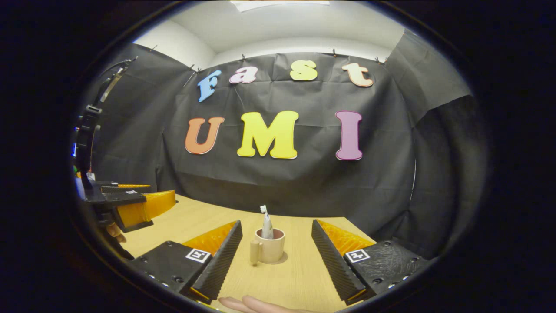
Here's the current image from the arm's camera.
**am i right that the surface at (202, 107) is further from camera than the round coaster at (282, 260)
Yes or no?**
Yes.

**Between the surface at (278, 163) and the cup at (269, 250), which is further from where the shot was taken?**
surface at (278, 163)

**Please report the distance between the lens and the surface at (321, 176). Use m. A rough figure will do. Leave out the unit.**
0.73

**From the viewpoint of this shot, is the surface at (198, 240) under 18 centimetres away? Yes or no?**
Yes.

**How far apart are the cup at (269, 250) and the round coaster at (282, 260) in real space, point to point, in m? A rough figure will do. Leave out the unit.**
0.10

